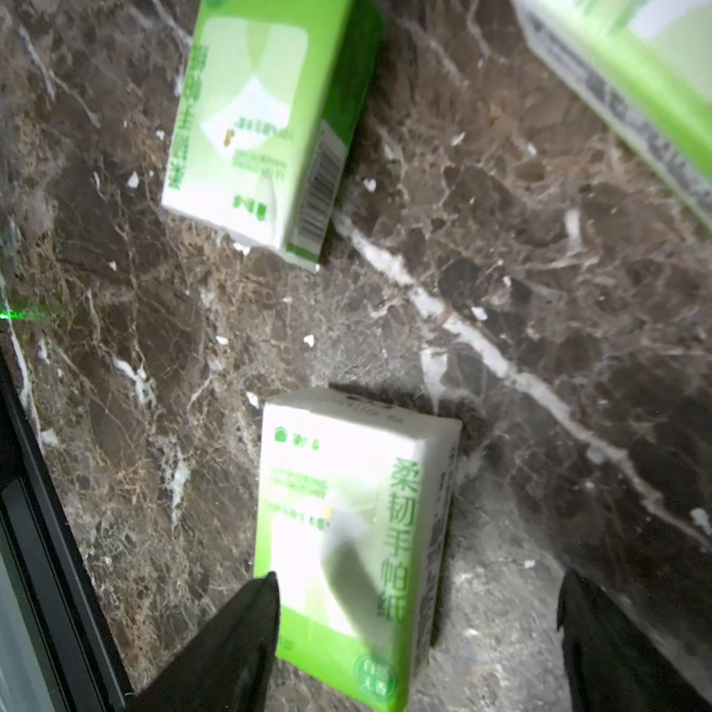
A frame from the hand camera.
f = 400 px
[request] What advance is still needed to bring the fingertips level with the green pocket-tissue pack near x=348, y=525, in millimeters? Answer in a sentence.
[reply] In the gripper's forward direction, the gap from the tips to the green pocket-tissue pack near x=348, y=525 measures 15mm.
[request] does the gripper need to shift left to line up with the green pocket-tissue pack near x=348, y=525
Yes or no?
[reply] Yes
